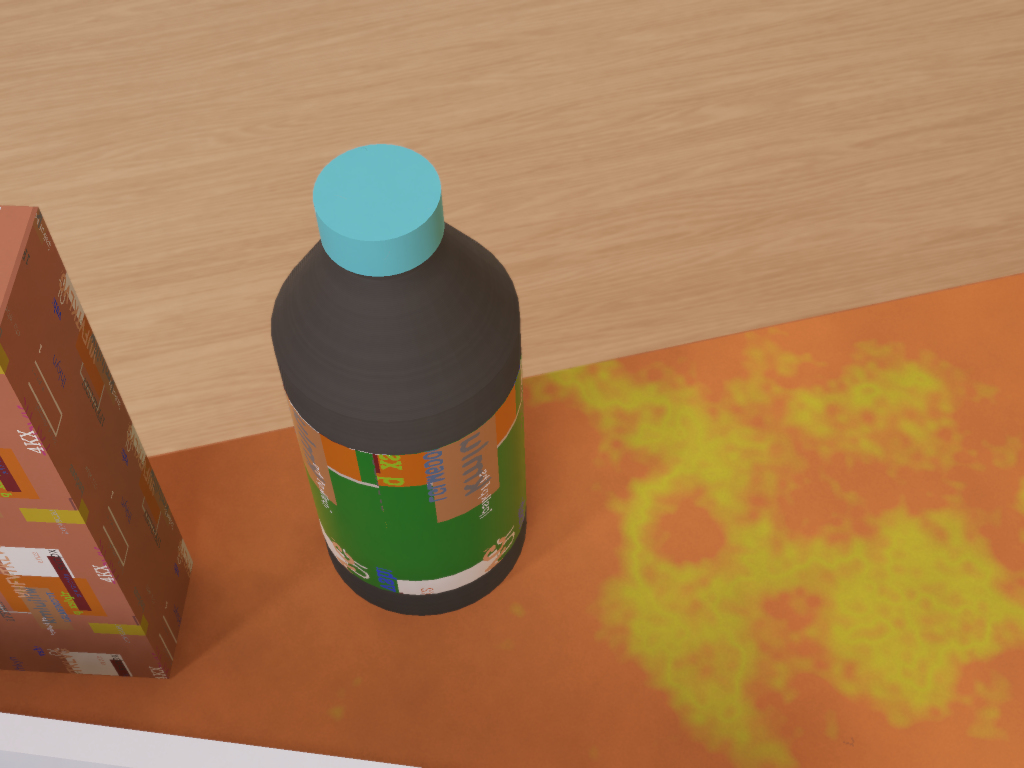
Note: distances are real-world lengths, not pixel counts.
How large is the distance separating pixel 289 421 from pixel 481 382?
906 mm

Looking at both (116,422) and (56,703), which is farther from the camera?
(56,703)

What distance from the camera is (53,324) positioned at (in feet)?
1.130

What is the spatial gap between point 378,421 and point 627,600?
13.0 cm

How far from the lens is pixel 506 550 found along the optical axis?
0.456m

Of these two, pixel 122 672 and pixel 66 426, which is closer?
pixel 66 426

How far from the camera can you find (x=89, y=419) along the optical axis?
372 mm

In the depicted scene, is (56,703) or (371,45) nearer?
(56,703)

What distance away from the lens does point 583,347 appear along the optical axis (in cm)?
129.8

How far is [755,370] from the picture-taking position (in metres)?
0.512

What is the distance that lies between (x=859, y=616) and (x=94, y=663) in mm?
233

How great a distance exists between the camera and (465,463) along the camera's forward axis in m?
0.397

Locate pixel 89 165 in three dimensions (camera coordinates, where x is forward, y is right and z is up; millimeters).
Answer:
(1431, -405, 209)

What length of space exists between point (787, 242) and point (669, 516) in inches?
36.05

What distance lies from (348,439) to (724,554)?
14.8cm

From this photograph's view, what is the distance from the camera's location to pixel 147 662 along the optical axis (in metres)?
0.443

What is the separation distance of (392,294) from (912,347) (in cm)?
23.1

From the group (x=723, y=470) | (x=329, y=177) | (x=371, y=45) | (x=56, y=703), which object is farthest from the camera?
(x=371, y=45)

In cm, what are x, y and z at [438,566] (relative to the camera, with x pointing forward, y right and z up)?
(43.7, -2.2, -5.3)

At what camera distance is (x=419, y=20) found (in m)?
1.533

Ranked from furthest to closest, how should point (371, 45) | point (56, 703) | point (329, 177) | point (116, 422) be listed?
point (371, 45), point (56, 703), point (116, 422), point (329, 177)

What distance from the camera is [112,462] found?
15.38 inches

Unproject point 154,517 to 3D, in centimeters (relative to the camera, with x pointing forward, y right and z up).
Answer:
(43.0, -10.3, -3.8)
